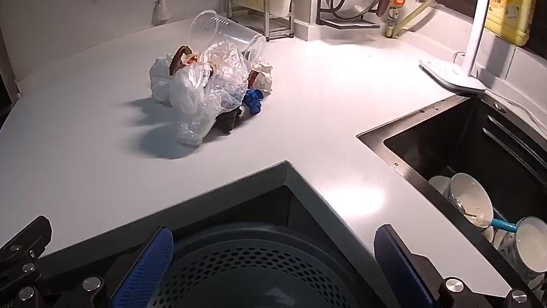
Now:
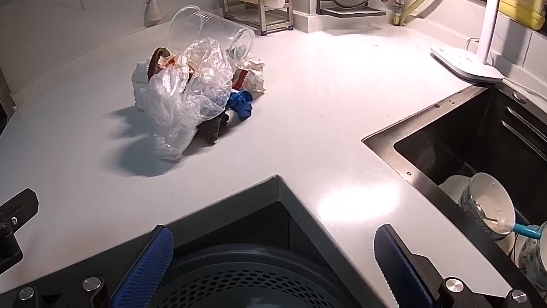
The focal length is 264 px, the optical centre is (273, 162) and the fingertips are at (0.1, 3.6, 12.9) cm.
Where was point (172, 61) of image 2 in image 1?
[193, 58]
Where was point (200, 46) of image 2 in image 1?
[219, 47]
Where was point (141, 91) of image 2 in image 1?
[161, 84]
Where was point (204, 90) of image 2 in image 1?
[224, 86]
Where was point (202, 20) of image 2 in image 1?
[217, 24]
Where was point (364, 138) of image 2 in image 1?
[358, 134]
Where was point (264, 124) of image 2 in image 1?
[271, 119]
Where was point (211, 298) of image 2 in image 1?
[216, 277]
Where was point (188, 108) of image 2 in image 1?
[211, 100]
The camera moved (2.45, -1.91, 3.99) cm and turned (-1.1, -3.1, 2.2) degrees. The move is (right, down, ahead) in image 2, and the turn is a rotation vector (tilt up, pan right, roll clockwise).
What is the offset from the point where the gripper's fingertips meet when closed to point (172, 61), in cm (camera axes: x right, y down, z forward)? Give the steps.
In image 1: (193, 58)
Lens distortion: too large to triangulate
Estimated depth ~ 26.6 cm
Right of the camera ~ -11.5 cm
Down from the camera ~ -11.4 cm
Offset = (right, down, depth) - fingertips = (-11.5, -11.4, 26.6) - (0.1, 3.6, 12.9) = (-11.6, -15.0, 13.7) cm
Would the fingertips close on that exact spot? no
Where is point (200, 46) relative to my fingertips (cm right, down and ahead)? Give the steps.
In image 1: (219, 47)
Lens distortion: too large to triangulate
Estimated depth ~ 26.0 cm
Right of the camera ~ -8.1 cm
Down from the camera ~ -12.7 cm
Offset = (right, down, depth) - fingertips = (-8.1, -12.7, 26.0) - (0.1, 3.6, 12.9) = (-8.2, -16.3, 13.1) cm
Would the fingertips close on that exact spot? no
